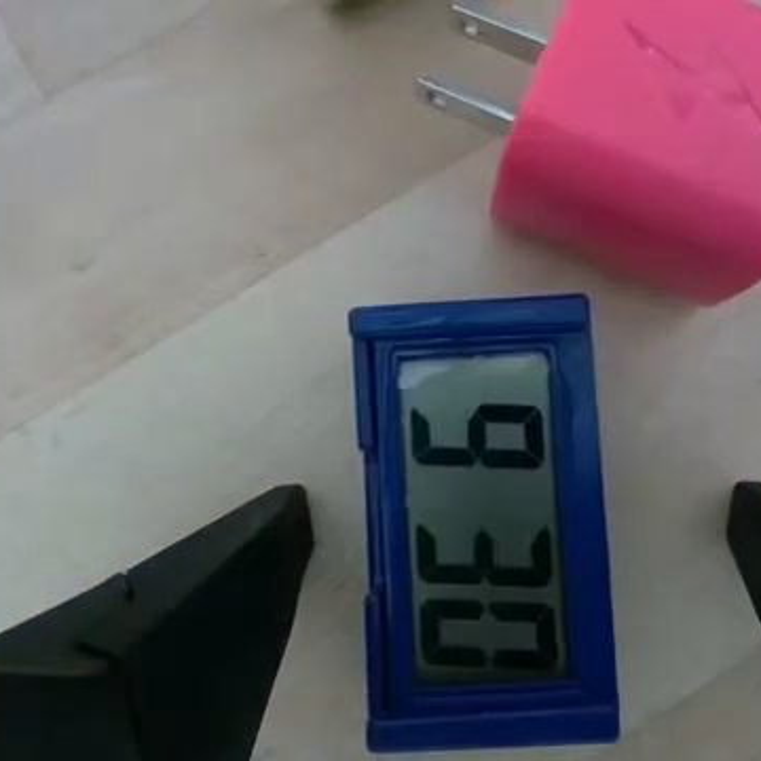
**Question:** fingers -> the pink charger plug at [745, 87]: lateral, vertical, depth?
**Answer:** 1.2 in to the right, 2.4 in up, 0.2 in forward

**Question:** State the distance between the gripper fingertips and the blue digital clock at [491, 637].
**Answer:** 0.9 in

